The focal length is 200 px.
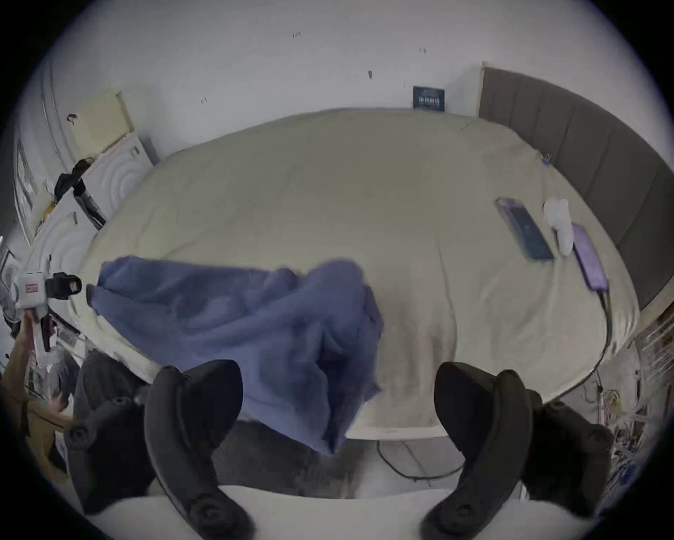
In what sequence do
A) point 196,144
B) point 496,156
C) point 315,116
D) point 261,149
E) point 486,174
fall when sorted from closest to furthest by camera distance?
point 486,174 < point 496,156 < point 261,149 < point 315,116 < point 196,144

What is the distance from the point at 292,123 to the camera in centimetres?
73.9

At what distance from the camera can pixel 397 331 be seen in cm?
20.5

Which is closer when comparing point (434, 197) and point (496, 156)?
point (434, 197)

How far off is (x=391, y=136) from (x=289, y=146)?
0.295m

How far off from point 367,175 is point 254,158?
0.357 metres

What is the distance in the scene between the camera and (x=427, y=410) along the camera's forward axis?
0.155 meters

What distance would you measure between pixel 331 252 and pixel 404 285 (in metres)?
0.104

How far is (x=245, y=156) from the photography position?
536mm

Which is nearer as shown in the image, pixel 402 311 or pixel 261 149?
pixel 402 311

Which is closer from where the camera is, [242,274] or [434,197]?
[242,274]

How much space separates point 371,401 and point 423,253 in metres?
0.189

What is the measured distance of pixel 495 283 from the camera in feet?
0.702

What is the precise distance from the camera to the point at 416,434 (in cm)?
14.7

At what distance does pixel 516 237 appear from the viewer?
0.245m

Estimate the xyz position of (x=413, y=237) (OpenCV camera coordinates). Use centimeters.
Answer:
(10.6, -4.5, 27.0)

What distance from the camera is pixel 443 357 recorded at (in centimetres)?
18.0

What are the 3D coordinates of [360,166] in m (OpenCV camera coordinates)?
(0.049, -0.216, 0.390)

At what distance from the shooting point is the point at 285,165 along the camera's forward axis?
1.433 ft

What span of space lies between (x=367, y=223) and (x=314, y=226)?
78mm

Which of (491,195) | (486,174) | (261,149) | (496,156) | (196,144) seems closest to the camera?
(491,195)

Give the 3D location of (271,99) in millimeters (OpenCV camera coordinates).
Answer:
(-363, -928, 829)

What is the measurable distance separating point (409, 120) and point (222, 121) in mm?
1078
